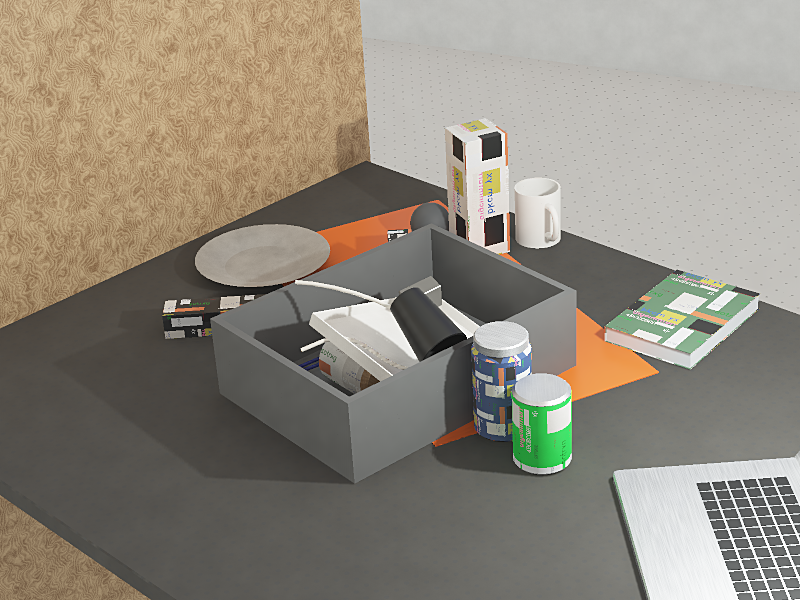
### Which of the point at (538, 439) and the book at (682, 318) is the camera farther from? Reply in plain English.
Between the book at (682, 318) and the point at (538, 439), the one that lies farther from the camera is the book at (682, 318).

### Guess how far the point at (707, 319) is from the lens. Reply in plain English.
By my estimate, the point at (707, 319) is 2.23 meters from the camera.

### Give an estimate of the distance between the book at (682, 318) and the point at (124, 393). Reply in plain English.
The book at (682, 318) and the point at (124, 393) are 0.80 meters apart.

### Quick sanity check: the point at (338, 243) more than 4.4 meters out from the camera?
No

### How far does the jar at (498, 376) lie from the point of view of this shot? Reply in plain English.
From the viewpoint of this photo, the jar at (498, 376) is 1.98 meters away.

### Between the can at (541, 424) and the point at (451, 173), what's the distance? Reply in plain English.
The distance separating the can at (541, 424) and the point at (451, 173) is roughly 0.64 meters.

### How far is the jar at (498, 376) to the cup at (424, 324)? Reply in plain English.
The actual distance between the jar at (498, 376) and the cup at (424, 324) is close to 0.12 meters.

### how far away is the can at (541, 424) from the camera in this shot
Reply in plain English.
The can at (541, 424) sits 1.92 meters from the camera.

